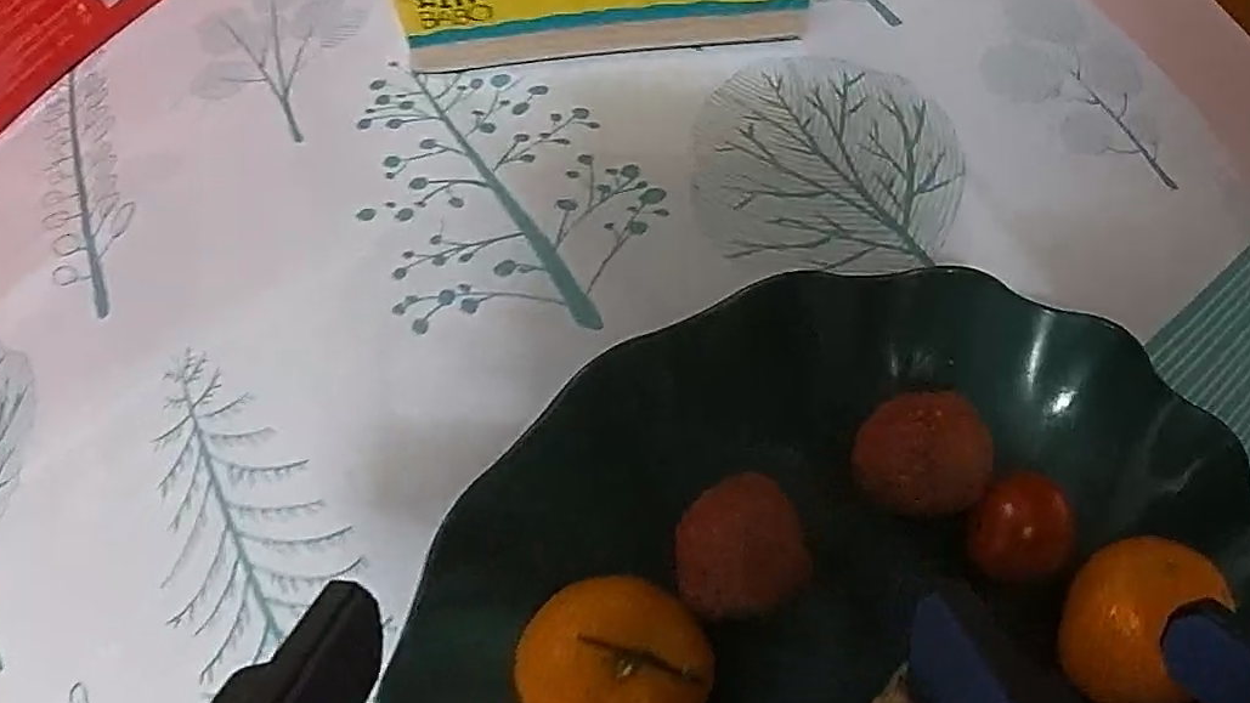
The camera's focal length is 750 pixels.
1. Grasp planning: width of the wrinkled red fruit near (740, 537)?
About 1.1 inches.
2. Between the wrinkled red fruit near (740, 537) and the green bowl, what's closest to the camera?
The wrinkled red fruit.
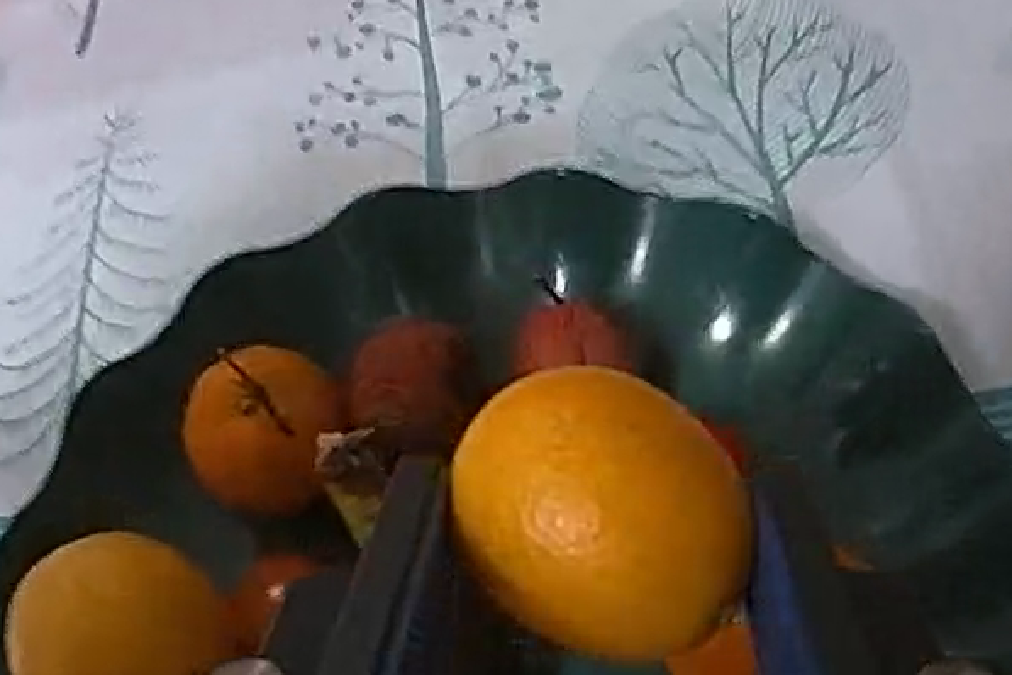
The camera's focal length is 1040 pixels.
3. Grasp planning: width of the large yellow-orange citrus near (595, 507)?
About 1.4 inches.
4. Between the large yellow-orange citrus near (595, 507) and the dark green fruit bowl, what's closest to the camera?
The large yellow-orange citrus.
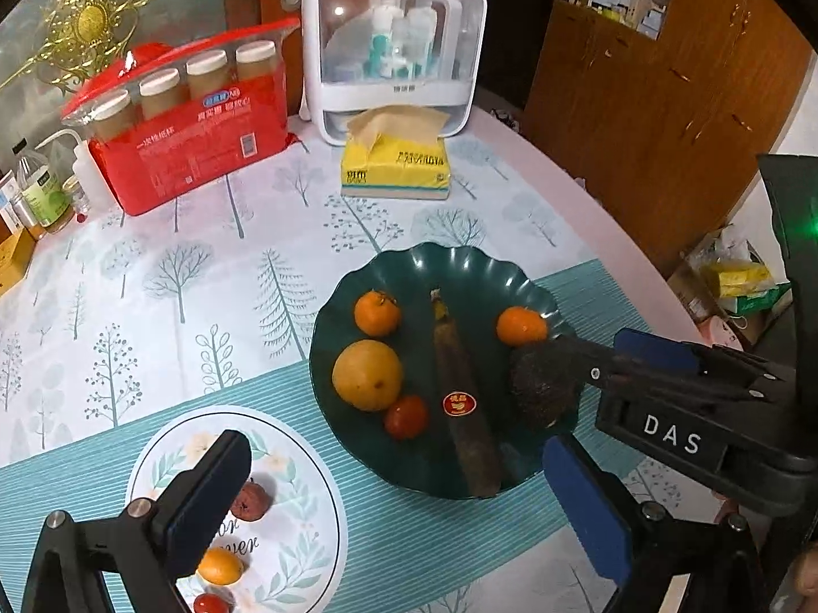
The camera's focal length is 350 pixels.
5. Grasp planning: width of the large yellow-orange fruit near (368, 374)?
About 2.0 inches.
6. Between the white floral plate near (295, 551) and the yellow tissue pack near (393, 156), what's closest to the camera?
The white floral plate.
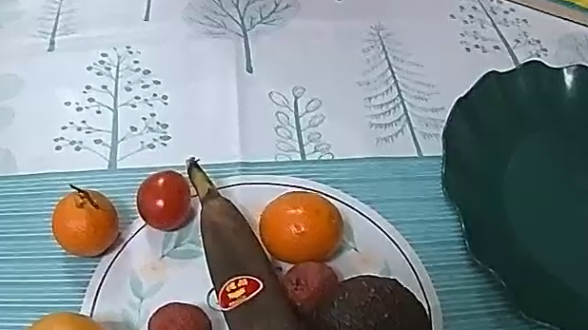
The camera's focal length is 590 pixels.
7. Grasp planning: width of the large orange near (302, 224)?
About 1.8 inches.
